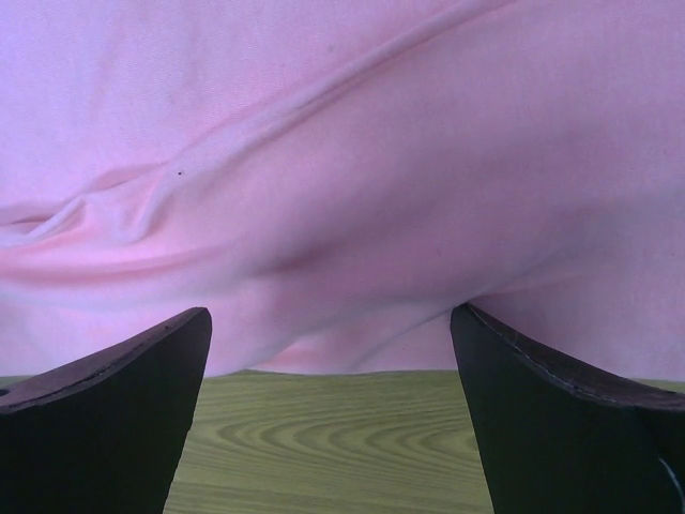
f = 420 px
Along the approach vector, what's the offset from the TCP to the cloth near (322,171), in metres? 0.035 metres forward.
